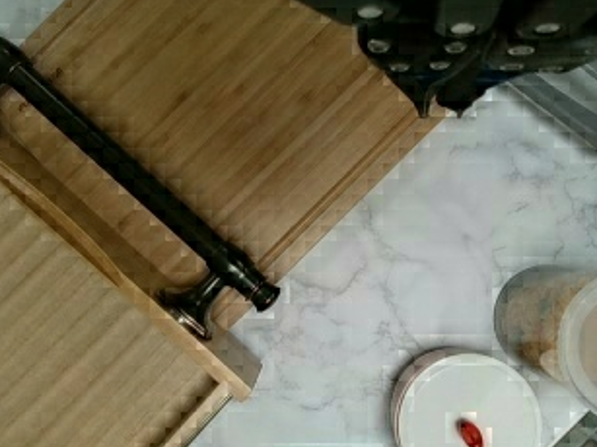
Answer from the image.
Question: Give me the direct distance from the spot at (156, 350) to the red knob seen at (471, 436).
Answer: It comes to 26.7 centimetres.

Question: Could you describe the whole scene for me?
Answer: A wooden board lies on a white, marble-patterned surface, and a wooden piece with a dark metal handle overlaps it on the left. At the lower right are a round white object with a small red item on top and a clear container with something tan inside. Part of a black gripper pokes in from the top.

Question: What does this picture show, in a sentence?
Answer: It shows wooden boards, one with a dark metal handle, on a marble-patterned surface beside a couple of round containers, with a black gripper at the top.

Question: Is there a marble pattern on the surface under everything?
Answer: Yes, the white surface has grey marble-like veins.

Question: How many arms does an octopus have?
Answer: Eight arms

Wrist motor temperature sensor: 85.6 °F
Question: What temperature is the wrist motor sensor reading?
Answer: 85.6 °F

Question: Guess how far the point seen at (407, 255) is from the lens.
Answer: Maybe 53.6 centimetres.

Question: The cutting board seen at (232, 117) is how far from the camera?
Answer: 52.4 centimetres.

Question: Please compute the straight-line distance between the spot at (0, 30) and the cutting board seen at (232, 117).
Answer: I'd say 21.3 centimetres.

